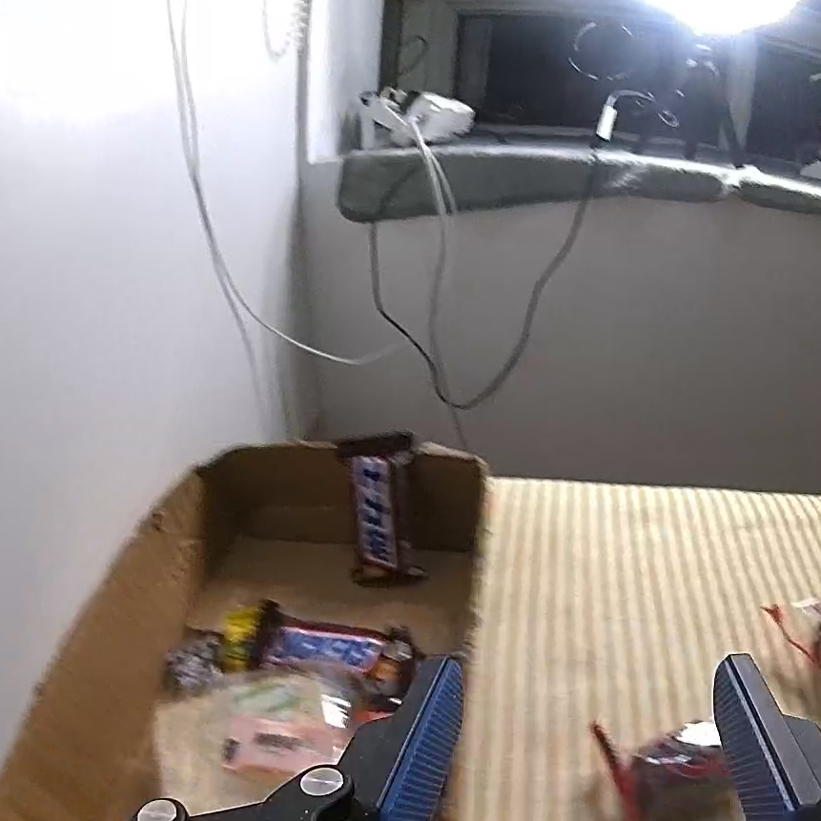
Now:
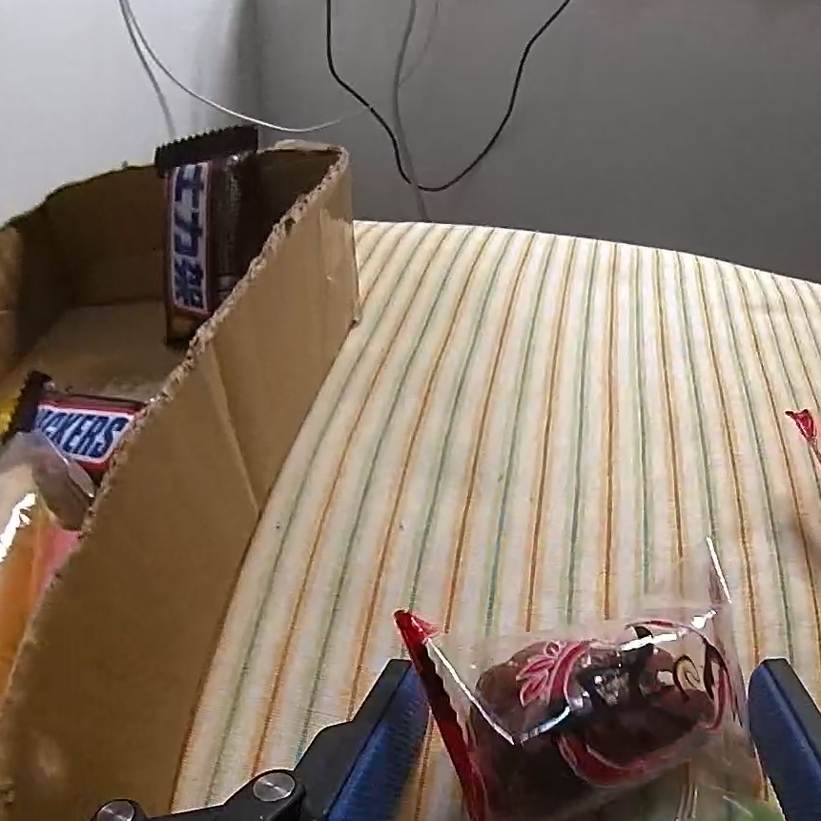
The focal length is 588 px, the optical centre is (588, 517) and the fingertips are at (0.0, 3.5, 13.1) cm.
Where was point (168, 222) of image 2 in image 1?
[355, 499]
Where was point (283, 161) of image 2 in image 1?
[437, 462]
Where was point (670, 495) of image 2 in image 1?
[703, 666]
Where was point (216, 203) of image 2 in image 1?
[395, 491]
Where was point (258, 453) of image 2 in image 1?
[475, 663]
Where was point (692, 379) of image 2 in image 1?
[705, 590]
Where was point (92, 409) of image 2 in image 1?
[339, 634]
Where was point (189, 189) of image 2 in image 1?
[370, 477]
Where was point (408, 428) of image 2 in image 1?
[545, 639]
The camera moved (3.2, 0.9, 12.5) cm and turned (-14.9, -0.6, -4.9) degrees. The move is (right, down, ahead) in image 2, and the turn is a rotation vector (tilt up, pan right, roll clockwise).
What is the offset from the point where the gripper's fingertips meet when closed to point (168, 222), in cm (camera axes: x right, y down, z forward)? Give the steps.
Same point in image 1: (355, 499)
Lens distortion: too large to triangulate
Estimated depth ~ 14.0 cm
Right of the camera ~ -14.0 cm
Down from the camera ~ -9.8 cm
Offset = (right, down, depth) - fingertips = (-14.0, -9.8, 14.0) - (0.0, 3.5, 13.1) = (-14.0, -13.3, 0.9) cm
Between the fingers? no
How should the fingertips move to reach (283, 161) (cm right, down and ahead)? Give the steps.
Same point in image 1: (437, 462)
Lens distortion: too large to triangulate
Estimated depth ~ 14.8 cm
Right of the camera ~ -10.0 cm
Down from the camera ~ -11.7 cm
Offset = (right, down, depth) - fingertips = (-10.0, -11.7, 14.8) - (0.0, 3.5, 13.1) = (-10.0, -15.2, 1.7) cm
Between the fingers? no
